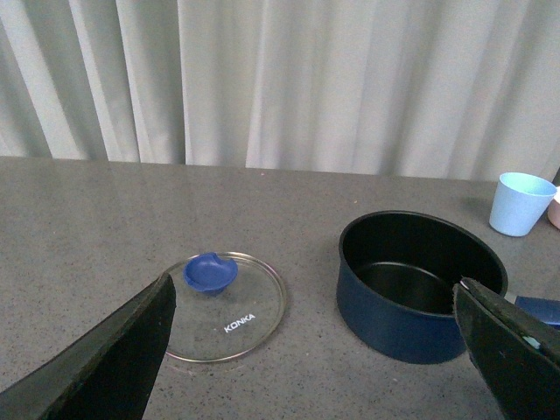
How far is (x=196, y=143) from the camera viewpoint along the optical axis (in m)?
0.704

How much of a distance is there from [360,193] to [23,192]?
2.075 feet

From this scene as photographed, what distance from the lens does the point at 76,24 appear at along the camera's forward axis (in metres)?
0.577

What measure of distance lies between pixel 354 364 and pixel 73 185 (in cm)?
61.3

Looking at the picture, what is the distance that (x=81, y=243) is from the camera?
0.510 metres

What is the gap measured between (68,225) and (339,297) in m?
0.437

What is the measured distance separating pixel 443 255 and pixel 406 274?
0.171 feet

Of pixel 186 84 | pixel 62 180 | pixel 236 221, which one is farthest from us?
pixel 62 180

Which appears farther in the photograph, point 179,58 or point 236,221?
point 179,58

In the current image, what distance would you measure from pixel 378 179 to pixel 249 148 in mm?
270

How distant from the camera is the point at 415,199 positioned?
25.44 inches

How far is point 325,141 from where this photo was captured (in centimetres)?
69.5

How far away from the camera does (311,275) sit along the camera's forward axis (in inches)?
18.11

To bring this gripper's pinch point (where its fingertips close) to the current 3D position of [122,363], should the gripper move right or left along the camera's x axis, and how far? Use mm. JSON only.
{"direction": "left", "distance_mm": 42}

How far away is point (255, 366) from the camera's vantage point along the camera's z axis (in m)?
0.343

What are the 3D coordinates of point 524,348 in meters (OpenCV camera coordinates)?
(0.053, 0.029, 0.075)

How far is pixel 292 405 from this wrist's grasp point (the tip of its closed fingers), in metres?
0.257

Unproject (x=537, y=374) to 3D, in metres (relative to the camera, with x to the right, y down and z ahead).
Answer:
(0.054, 0.033, 0.072)

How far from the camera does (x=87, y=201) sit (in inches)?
24.32

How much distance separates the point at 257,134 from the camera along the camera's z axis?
687 mm

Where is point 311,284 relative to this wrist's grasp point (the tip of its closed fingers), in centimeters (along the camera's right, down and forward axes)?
(3.2, 6.7, 34.4)

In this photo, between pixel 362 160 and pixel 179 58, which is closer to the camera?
pixel 179 58

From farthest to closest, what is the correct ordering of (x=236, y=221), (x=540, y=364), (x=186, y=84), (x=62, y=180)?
(x=62, y=180)
(x=186, y=84)
(x=236, y=221)
(x=540, y=364)

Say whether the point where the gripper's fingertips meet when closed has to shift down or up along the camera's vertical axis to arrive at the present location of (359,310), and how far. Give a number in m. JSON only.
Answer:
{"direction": "down", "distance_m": 0.075}

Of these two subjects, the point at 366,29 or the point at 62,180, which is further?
the point at 62,180

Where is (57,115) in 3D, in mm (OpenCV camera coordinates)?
(-446, -200, 696)

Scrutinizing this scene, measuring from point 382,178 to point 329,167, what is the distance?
0.112 meters
